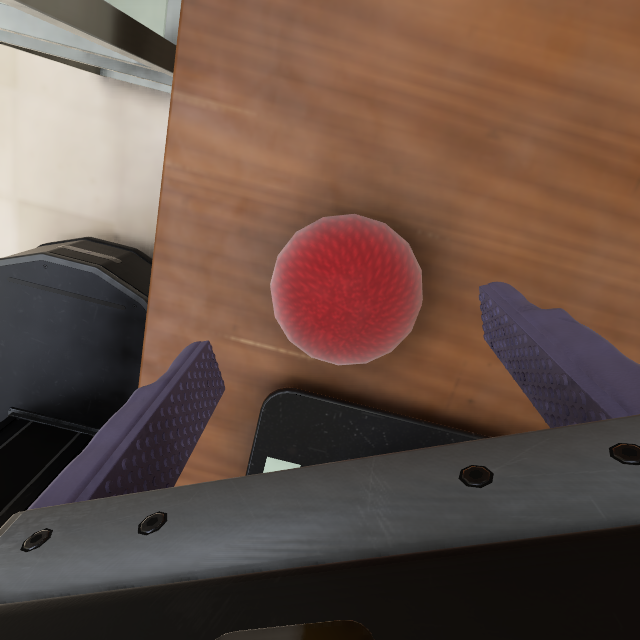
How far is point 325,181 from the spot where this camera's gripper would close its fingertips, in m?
0.117

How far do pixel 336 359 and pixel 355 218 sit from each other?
74 mm

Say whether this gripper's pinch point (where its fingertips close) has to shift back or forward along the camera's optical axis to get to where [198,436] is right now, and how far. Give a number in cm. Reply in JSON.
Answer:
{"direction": "back", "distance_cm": 2.4}

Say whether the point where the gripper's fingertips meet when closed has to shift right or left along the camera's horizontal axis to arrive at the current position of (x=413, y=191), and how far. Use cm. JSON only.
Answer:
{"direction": "right", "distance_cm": 4.4}

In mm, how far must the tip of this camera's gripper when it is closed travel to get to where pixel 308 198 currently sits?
114

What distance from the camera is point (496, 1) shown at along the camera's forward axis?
225 millimetres

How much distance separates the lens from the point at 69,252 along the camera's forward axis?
0.957 meters

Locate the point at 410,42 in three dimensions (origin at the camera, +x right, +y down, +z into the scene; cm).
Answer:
(4.7, -14.5, 23.4)

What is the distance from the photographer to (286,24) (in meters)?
0.235

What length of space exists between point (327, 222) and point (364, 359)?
7.4cm

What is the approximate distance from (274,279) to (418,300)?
76 millimetres

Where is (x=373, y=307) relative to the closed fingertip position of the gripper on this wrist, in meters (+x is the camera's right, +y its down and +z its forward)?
(0.016, -0.014, 0.031)

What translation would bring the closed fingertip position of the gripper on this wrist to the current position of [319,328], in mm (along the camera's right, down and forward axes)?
(-10, -4, 37)

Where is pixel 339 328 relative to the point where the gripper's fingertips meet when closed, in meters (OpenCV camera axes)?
(-0.001, -0.004, 0.035)

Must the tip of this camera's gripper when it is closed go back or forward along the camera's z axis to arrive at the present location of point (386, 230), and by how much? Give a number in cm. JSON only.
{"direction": "forward", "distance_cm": 4.1}

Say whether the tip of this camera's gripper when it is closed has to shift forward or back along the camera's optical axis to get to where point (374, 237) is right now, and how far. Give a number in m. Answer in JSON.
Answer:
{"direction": "forward", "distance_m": 0.034}

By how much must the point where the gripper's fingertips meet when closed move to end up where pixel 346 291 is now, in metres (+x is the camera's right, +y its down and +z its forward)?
(0.002, -0.022, 0.028)

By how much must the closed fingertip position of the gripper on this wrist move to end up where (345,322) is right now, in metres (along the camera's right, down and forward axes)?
(0.002, -0.007, 0.033)

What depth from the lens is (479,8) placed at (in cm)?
22.7

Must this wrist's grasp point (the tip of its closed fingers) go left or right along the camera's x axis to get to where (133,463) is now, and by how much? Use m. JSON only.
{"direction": "left", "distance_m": 0.060}
